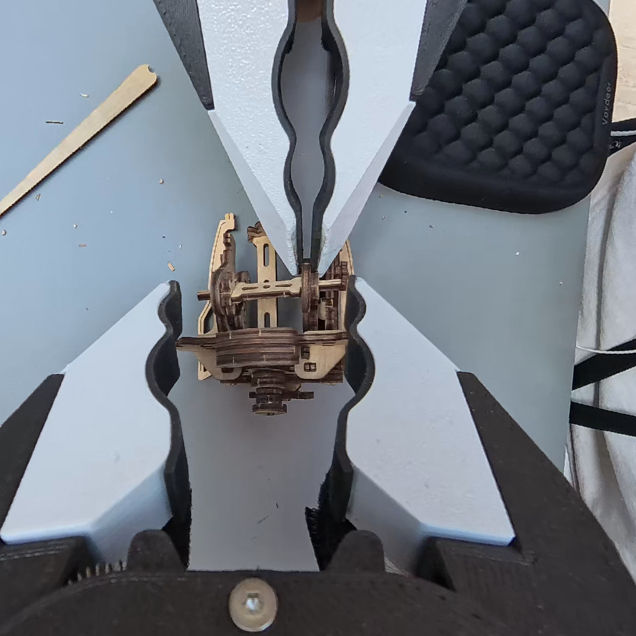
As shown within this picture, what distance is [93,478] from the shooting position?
0.213 ft

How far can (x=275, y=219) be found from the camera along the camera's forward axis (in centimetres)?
14.0

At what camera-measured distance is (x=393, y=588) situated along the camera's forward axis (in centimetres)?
5.3

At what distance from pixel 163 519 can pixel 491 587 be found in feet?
0.176

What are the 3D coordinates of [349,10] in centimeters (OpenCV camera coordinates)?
(0.7, -8.2, 11.2)

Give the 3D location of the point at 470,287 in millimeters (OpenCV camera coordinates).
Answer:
(88, -18, 261)

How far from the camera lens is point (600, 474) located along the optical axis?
29.9 cm

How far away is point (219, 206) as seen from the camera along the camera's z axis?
0.625ft

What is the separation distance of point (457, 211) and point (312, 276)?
0.137 metres

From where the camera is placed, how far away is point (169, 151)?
0.179m

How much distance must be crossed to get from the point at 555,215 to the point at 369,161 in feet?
0.676

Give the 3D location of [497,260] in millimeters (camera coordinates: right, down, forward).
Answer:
(107, -35, 269)

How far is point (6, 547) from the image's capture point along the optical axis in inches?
2.16

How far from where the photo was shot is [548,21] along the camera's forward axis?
24.5 cm

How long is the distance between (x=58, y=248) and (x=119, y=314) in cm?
3.7

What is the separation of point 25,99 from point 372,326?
166 mm

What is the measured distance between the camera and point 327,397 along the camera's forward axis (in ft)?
0.734
